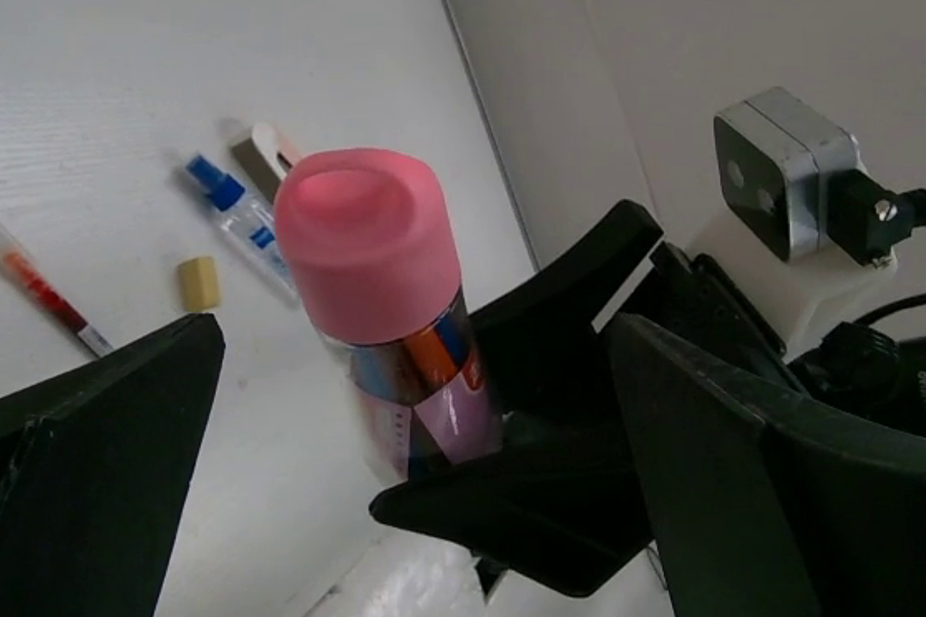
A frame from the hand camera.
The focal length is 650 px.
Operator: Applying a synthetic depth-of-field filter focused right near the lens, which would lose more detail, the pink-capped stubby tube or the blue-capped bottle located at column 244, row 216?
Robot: The blue-capped bottle.
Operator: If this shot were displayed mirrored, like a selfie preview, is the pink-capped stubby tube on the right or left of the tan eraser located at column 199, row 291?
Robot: Left.
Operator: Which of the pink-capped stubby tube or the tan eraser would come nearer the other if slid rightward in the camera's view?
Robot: The tan eraser.
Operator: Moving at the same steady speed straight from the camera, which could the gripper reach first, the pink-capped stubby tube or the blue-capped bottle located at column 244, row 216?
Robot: The pink-capped stubby tube.
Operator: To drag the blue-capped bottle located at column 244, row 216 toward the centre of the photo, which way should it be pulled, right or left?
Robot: Right.
